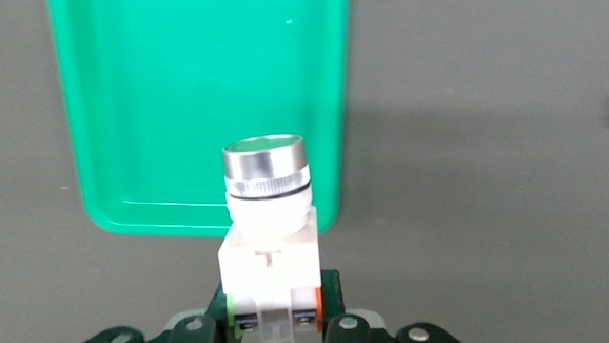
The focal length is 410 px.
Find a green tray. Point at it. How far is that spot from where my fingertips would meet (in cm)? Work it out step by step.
Where the fingertips would meet: pixel (283, 311), depth ≈ 16.4 cm
Green tray: pixel (198, 10), depth ≈ 38.5 cm
Ahead = object depth − fingertip depth = 38.5 − 16.4 = 22.1 cm
Right of the fingertips ≈ -9.4 cm
Down from the fingertips ≈ -20.1 cm
Total distance = √(ahead² + right² + down²) = √(22.1² + (-9.4)² + (-20.1)²) = 31.3 cm
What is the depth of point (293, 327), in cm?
12.7
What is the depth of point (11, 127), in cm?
42.4
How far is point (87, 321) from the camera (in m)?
0.51
